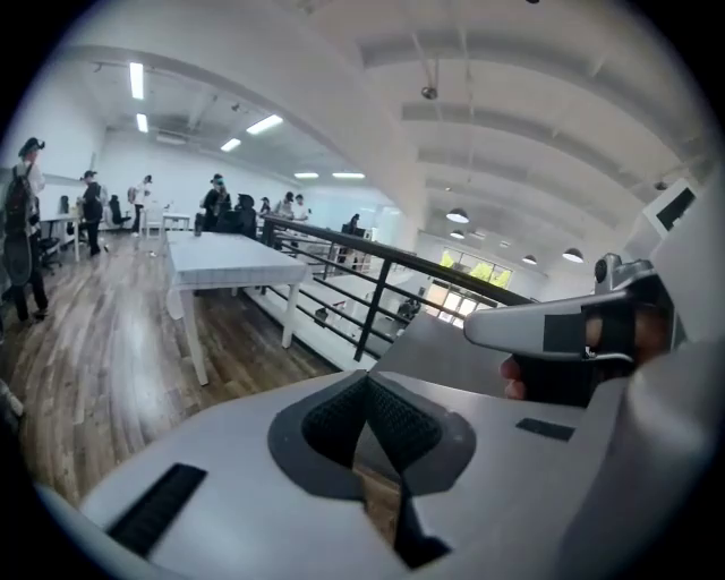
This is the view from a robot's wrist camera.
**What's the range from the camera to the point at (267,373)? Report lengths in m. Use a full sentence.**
The point at (267,373) appears at a camera distance of 1.05 m.

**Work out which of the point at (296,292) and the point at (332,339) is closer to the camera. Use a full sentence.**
Of the point at (296,292) and the point at (332,339), the shallower in depth is the point at (296,292).

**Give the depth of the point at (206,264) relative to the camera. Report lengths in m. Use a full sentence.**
Seen from the camera, the point at (206,264) lies at a depth of 0.65 m.

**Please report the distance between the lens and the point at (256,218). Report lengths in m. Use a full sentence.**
The depth of the point at (256,218) is 1.79 m.

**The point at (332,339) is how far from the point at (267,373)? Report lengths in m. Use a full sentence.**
The estimated distance from the point at (332,339) to the point at (267,373) is 0.63 m.

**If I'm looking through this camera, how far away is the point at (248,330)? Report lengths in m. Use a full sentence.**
In camera coordinates, the point at (248,330) has a depth of 1.38 m.

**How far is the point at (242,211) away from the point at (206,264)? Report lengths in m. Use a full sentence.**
Between the point at (242,211) and the point at (206,264), the distance is 1.48 m.

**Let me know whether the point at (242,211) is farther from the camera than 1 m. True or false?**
True

